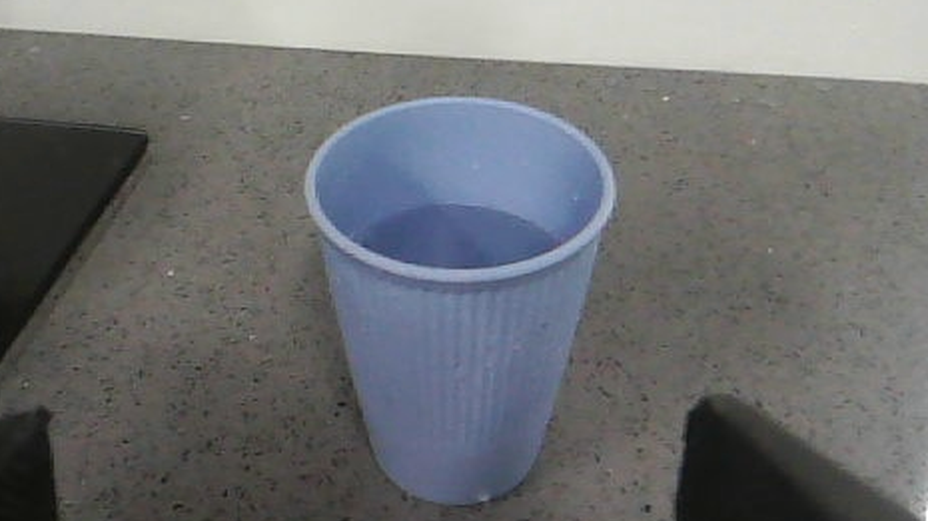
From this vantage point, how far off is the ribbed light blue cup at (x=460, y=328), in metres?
The estimated depth of the ribbed light blue cup at (x=460, y=328) from the camera is 0.243 m.
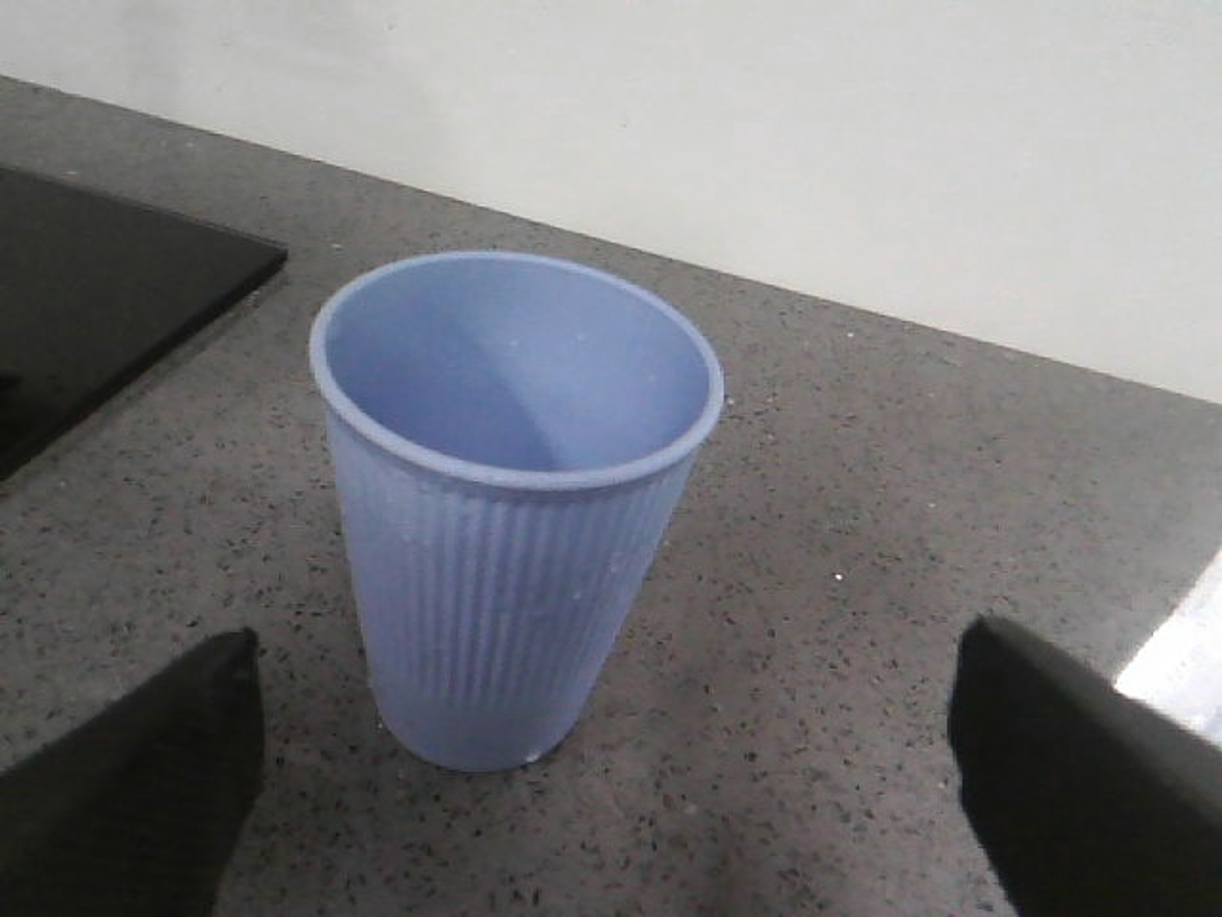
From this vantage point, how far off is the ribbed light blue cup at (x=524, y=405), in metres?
The estimated depth of the ribbed light blue cup at (x=524, y=405) from the camera is 0.238 m.
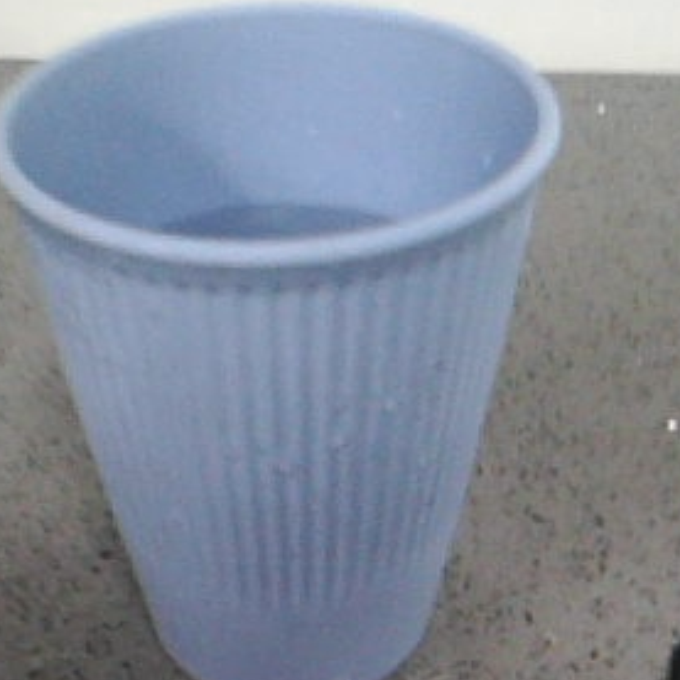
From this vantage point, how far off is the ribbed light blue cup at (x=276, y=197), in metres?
The estimated depth of the ribbed light blue cup at (x=276, y=197) from the camera is 0.211 m.
